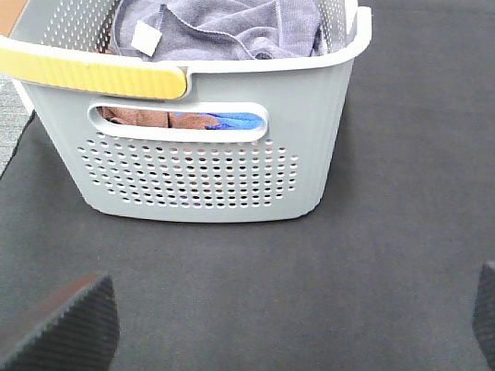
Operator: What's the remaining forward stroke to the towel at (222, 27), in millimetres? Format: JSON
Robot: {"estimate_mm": 418}
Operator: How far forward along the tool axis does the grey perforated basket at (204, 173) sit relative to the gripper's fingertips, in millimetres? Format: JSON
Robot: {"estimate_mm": 236}
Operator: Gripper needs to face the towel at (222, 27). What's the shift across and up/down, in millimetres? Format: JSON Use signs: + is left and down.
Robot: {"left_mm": 70, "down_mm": -53}
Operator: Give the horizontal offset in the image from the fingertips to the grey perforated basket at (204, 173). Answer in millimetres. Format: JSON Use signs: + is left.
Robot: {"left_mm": 66}
